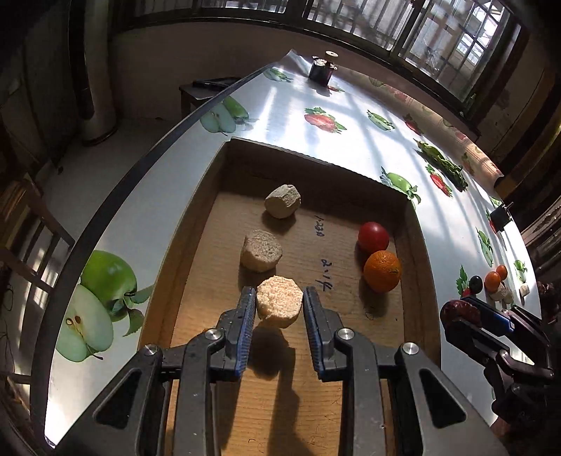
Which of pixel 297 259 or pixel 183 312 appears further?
pixel 297 259

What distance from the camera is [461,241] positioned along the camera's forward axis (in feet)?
0.862

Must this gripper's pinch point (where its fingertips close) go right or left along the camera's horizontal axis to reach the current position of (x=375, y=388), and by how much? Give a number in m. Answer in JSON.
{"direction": "right", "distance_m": 0.031}

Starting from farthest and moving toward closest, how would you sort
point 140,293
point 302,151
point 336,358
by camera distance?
point 302,151
point 140,293
point 336,358

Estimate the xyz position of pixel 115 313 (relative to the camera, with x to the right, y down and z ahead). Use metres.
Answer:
(-0.116, 0.055, 0.113)

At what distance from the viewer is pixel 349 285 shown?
17.2 centimetres

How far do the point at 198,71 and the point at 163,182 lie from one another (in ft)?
4.522

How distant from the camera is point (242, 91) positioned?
27.5 centimetres

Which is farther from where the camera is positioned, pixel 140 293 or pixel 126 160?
pixel 126 160

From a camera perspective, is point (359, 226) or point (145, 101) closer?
point (359, 226)

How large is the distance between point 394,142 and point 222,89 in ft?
2.914

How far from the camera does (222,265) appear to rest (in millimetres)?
158

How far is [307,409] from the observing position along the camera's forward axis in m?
0.114

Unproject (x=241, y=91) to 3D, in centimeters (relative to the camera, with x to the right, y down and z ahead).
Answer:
(-5.9, -22.3, 27.4)

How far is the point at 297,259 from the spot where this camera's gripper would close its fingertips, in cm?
4.9

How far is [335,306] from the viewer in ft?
0.523

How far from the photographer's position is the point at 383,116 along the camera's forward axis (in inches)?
17.45

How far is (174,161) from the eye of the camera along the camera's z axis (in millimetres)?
173

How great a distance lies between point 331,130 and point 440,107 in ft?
3.949

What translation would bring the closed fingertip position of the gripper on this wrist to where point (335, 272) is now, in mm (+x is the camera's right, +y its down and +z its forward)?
(47, -4, 45)

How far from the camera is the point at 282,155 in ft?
0.629

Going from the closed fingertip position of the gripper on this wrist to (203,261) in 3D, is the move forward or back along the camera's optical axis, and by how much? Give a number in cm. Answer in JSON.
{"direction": "forward", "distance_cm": 2.6}

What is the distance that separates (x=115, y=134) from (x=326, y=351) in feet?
6.452

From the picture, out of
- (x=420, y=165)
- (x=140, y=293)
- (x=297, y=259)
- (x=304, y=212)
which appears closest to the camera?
(x=140, y=293)

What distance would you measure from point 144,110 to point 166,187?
1.767 metres

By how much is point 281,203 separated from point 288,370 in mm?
129

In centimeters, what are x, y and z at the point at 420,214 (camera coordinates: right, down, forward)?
(20.3, -3.1, 26.1)
